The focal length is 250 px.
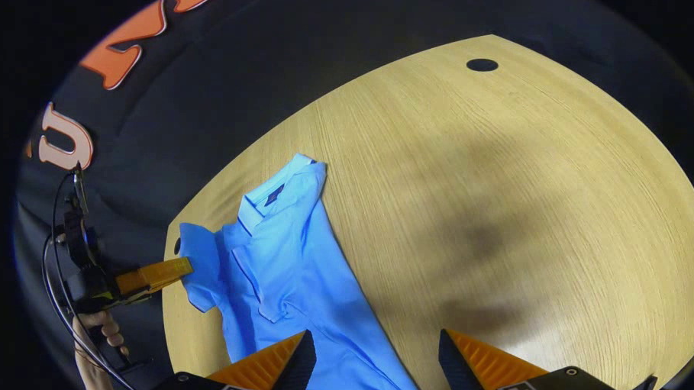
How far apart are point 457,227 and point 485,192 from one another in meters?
0.05

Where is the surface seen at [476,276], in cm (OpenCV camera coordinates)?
(10.8, 7.4, 17.1)

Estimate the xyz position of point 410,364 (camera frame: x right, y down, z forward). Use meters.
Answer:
(0.052, 0.163, 0.157)

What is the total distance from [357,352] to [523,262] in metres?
0.17

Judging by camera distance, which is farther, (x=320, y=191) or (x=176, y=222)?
(x=176, y=222)

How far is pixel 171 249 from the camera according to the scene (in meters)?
0.58

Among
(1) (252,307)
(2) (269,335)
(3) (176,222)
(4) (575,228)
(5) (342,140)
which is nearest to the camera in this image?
(4) (575,228)

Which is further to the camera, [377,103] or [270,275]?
[377,103]

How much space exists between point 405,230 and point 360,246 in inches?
2.01

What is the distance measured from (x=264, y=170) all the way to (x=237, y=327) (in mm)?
310

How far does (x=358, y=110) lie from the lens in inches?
15.13

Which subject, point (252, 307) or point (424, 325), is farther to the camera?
point (252, 307)

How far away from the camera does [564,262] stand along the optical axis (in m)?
0.13

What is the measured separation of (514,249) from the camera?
164 mm

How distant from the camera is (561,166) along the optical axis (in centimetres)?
17.1

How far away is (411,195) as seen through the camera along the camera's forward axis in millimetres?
248

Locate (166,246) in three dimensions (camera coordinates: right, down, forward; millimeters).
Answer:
(-599, 157, 622)

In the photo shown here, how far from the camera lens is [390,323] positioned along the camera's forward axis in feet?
0.62

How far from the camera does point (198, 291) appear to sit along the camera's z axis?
27.3cm

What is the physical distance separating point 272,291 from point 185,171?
1.536 ft

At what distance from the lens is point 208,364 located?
0.961ft

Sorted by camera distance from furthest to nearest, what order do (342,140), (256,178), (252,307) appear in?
(256,178) → (342,140) → (252,307)

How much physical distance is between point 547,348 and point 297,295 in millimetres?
260
